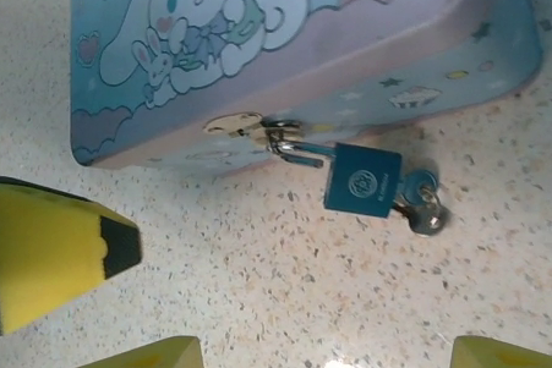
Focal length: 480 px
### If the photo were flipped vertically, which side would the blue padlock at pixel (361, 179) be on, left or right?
right

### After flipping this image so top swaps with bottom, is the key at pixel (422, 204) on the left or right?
right

